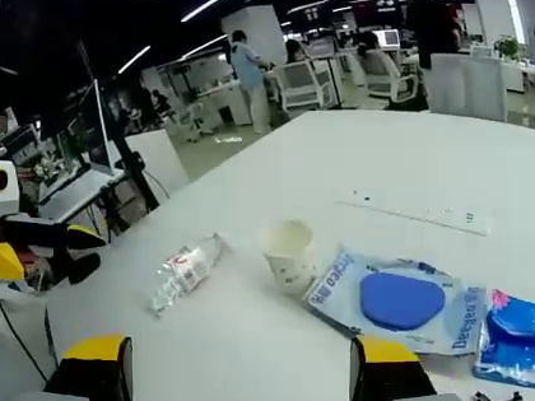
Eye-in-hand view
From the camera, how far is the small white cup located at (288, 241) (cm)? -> Approximately 33.9 centimeters.
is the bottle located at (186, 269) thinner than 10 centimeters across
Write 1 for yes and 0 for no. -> 1
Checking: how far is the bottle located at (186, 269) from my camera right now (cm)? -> Approximately 38.8 centimeters.
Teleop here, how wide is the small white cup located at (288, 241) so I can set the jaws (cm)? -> Approximately 4.8 centimeters.
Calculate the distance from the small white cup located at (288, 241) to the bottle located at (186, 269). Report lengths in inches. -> Approximately 6.1 inches.
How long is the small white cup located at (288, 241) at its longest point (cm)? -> Approximately 9.5 centimeters.
